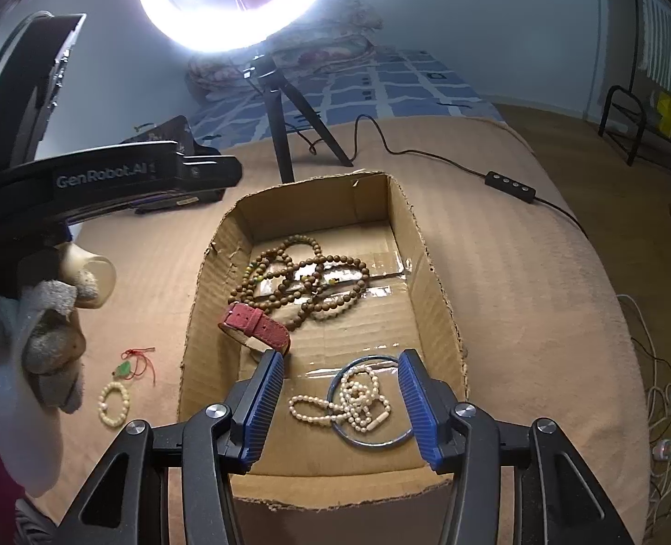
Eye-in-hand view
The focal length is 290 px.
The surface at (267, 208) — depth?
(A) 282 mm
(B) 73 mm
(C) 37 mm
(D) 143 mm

(A) 282 mm

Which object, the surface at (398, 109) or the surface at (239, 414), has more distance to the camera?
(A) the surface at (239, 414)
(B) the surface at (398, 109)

(B) the surface at (398, 109)

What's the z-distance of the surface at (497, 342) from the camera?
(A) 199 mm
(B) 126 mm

(A) 199 mm

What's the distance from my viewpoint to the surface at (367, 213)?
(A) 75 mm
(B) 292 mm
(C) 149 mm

(B) 292 mm

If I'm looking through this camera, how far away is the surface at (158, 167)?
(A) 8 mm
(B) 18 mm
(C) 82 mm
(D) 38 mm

(C) 82 mm

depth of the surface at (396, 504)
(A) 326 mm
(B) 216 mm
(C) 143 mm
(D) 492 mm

(C) 143 mm

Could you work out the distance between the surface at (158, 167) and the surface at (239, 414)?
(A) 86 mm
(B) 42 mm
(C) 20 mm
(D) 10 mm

(A) 86 mm

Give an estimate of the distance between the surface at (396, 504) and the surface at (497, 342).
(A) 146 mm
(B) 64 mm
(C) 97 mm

(A) 146 mm

